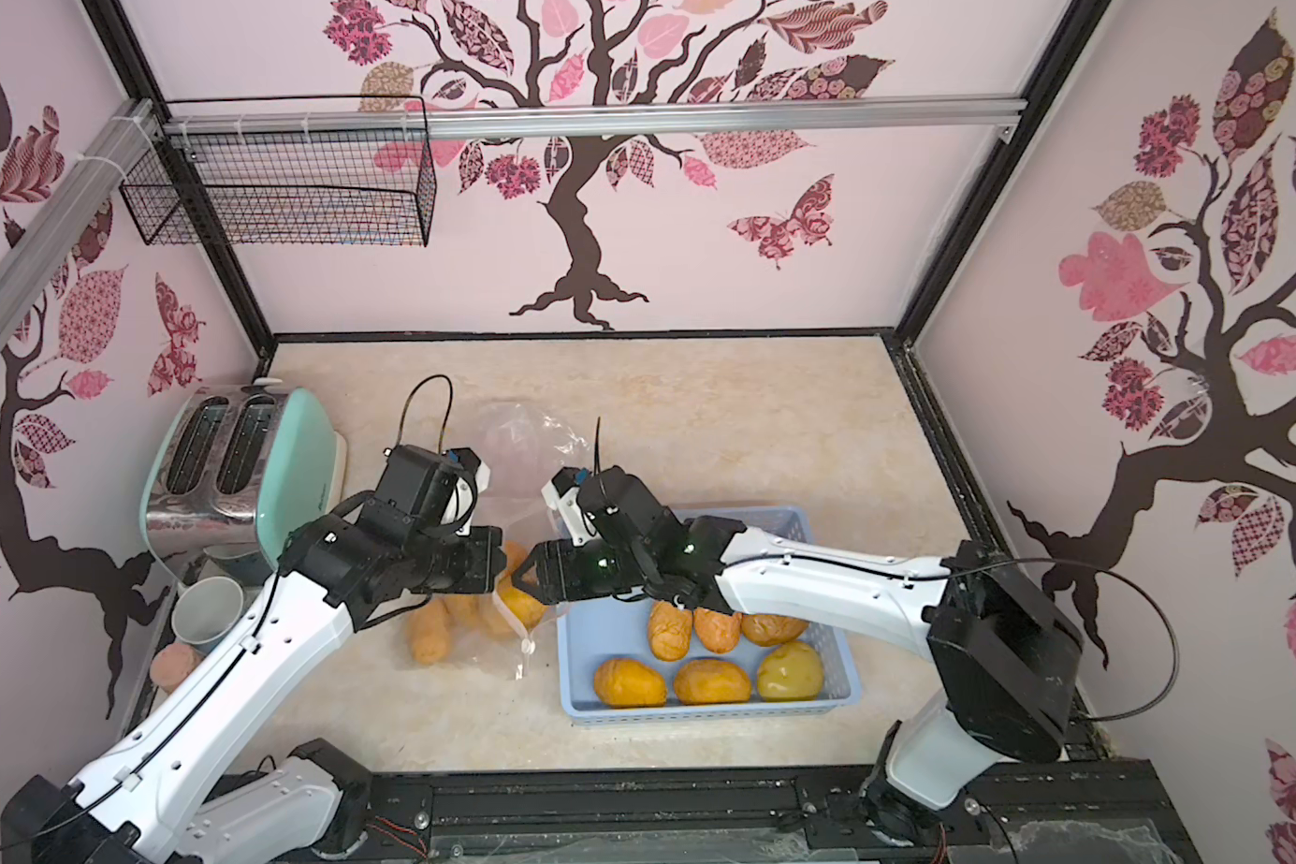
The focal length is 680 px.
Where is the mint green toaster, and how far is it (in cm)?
(233, 462), 85.0 cm
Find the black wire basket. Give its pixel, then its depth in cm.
(357, 187), 80.2 cm
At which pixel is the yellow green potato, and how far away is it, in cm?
(793, 666), 82.2 cm
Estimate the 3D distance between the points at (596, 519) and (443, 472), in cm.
15.9
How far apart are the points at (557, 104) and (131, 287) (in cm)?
61.6
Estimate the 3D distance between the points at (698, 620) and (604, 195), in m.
0.646
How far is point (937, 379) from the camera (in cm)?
121.7
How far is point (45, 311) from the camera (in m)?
0.747
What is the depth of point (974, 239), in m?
1.089
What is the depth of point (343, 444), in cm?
106.0
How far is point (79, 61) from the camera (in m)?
0.817
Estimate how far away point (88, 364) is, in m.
0.819
